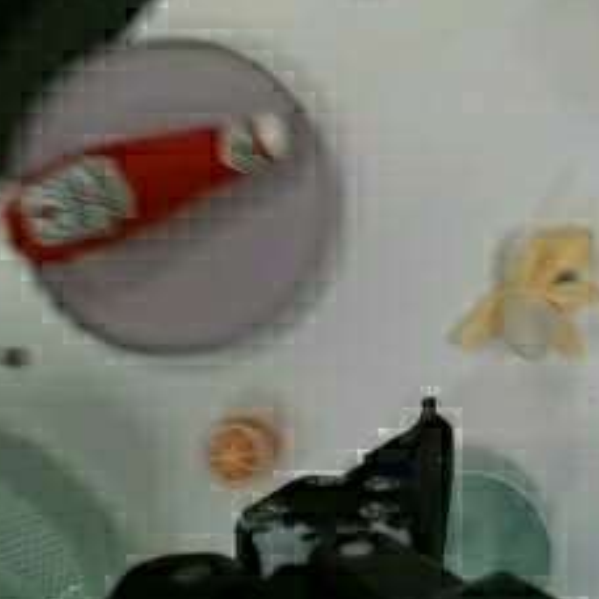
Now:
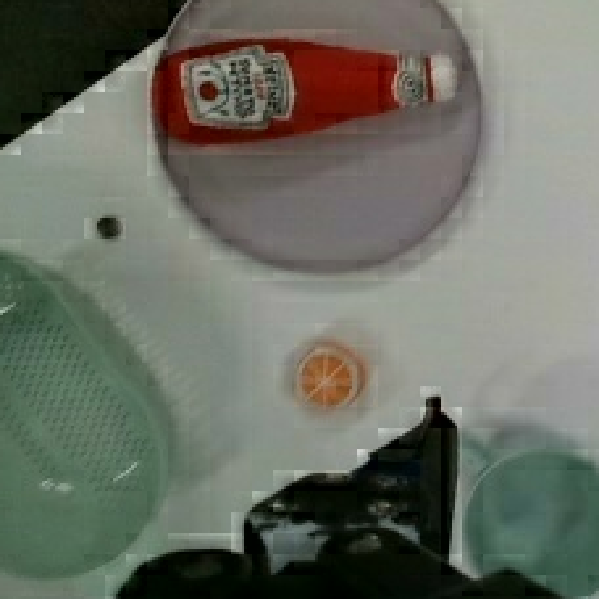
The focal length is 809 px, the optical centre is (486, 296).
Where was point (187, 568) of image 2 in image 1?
on the gripper
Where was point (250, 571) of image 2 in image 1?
on the gripper
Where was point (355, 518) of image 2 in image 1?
on the gripper
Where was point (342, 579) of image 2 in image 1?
on the gripper
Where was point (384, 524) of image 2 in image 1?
on the gripper
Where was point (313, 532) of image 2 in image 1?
on the gripper
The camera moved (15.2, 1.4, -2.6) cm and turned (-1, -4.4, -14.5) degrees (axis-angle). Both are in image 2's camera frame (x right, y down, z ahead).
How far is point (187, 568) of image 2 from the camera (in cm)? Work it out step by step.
In image 1: it moves with the camera, so can't triangulate
Depth by eye ≈ 9.3 cm
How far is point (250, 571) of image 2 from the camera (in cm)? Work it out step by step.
In image 1: it moves with the camera, so can't triangulate
Depth by eye ≈ 10.2 cm
